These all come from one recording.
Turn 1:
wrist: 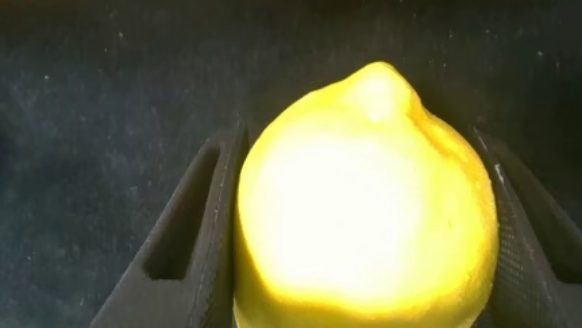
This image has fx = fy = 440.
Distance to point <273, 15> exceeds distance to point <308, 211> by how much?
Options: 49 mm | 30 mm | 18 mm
30 mm
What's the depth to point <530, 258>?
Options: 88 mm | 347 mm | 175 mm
88 mm
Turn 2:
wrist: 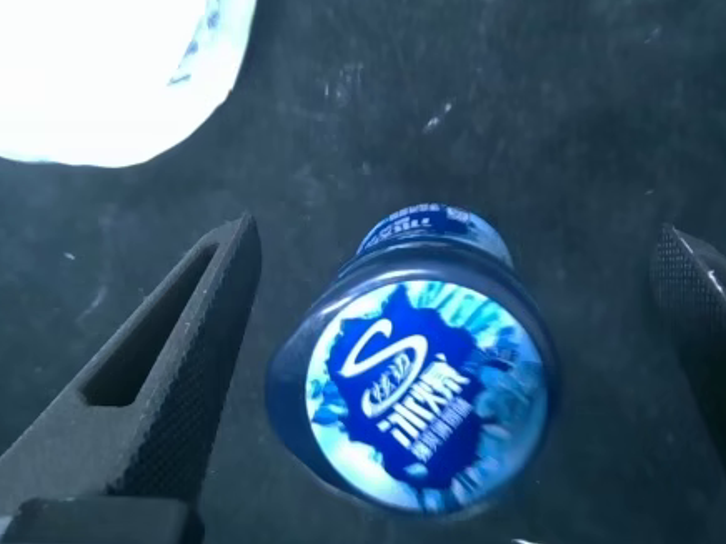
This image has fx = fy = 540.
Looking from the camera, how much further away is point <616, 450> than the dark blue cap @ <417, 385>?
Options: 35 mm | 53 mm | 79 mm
79 mm
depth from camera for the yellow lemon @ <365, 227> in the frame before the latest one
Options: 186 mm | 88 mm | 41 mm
88 mm
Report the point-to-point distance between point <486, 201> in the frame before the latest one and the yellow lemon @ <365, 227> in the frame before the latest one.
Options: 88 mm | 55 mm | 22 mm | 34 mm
34 mm
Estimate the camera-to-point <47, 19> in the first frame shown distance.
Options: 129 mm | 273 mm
129 mm
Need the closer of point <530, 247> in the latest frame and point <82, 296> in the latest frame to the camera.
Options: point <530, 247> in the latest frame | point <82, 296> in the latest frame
point <530, 247> in the latest frame
